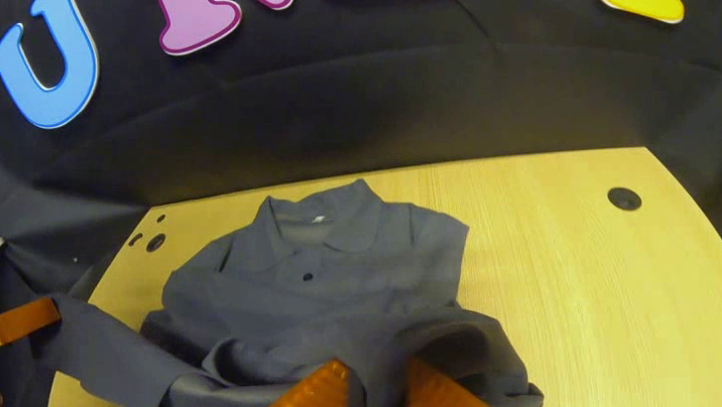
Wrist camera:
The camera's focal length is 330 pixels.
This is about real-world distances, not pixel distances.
Operator: distance from the spot at pixel column 320, row 212 to the spot at pixel column 525, row 124?
Robot: around 34.2 cm
Operator: In terms of distance from the camera, does the spot at pixel column 560, row 343 exceed the spot at pixel column 546, row 128? Return a boolean.
Robot: false
Operator: What is the distance between the camera and the spot at pixel column 233, row 200?
Robot: around 60.1 cm
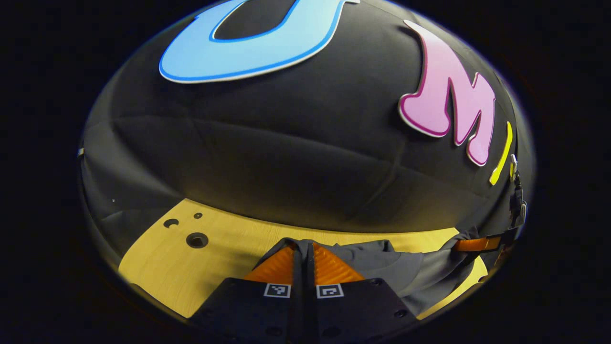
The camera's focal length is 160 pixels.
Operator: distance from the spot at pixel column 363, row 108 to the spot at pixel column 240, row 85?
Robot: around 16.3 cm
Operator: In terms of distance from the camera, does the spot at pixel column 190, row 203 exceed the spot at pixel column 301, row 139? Return a boolean.
Robot: true
Operator: What is the distance between the camera and the spot at pixel column 427, row 239?
Robot: around 36.6 cm
